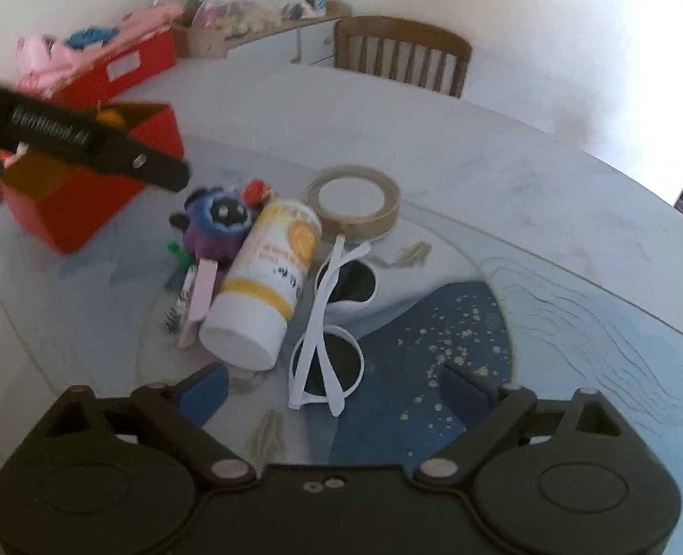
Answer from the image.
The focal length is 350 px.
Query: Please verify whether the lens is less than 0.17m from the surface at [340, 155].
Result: no
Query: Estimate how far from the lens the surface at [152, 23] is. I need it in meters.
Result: 0.475
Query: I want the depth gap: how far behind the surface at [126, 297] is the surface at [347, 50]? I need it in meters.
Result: 0.772
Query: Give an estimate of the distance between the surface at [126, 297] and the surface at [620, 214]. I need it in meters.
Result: 0.505
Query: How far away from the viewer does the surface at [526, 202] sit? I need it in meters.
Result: 0.312
